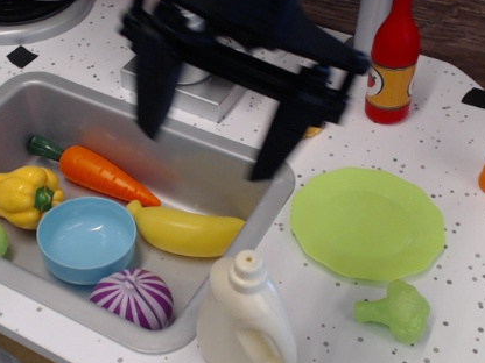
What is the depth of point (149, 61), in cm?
28.2
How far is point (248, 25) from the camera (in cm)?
26.6
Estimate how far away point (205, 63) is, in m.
0.287
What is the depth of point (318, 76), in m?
0.276
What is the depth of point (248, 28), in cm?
26.6
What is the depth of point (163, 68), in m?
0.283
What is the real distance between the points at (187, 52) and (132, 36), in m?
0.024
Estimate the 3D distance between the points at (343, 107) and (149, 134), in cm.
8.3
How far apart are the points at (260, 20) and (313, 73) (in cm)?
3.1
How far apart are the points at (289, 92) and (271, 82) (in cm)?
1.3
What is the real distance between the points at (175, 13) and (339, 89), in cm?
7.2
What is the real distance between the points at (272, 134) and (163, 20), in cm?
6.3
